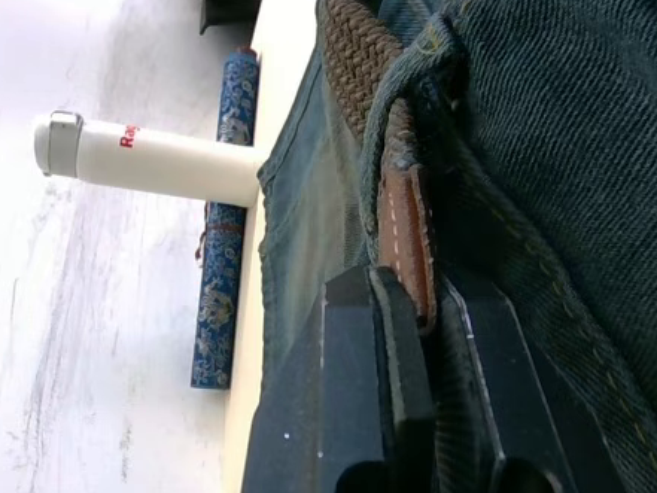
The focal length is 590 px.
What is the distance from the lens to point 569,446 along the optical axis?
0.192 ft

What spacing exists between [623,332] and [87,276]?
71.6 centimetres

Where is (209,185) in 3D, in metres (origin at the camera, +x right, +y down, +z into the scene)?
(-0.124, -0.063, 0.622)

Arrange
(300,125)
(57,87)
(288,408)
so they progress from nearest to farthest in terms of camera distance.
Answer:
(288,408)
(300,125)
(57,87)

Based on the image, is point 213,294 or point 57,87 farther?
point 57,87

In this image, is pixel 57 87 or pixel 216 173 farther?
pixel 57 87

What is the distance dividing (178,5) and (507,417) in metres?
1.096

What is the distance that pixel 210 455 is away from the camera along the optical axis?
24.73 inches

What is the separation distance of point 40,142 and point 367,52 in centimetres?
53.6

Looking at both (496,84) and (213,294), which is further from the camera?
(213,294)

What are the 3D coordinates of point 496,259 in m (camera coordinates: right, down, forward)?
(0.028, 0.002, 0.098)

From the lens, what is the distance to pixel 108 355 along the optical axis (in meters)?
0.666

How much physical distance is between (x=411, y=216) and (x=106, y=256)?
27.90 inches

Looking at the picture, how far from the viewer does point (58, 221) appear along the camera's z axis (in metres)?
0.747

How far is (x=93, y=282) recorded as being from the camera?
712 millimetres

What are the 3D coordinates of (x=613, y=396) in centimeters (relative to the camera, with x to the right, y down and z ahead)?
(3.9, 2.1, 7.8)

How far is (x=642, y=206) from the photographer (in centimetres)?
7.8

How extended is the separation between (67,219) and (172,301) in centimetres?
17.1

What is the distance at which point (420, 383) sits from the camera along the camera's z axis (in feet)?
0.214

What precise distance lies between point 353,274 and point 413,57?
45 mm

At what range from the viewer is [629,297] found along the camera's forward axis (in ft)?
0.259

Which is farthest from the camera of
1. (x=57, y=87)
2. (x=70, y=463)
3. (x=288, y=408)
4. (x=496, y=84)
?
(x=57, y=87)

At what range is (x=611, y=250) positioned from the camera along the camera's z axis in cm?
8.2
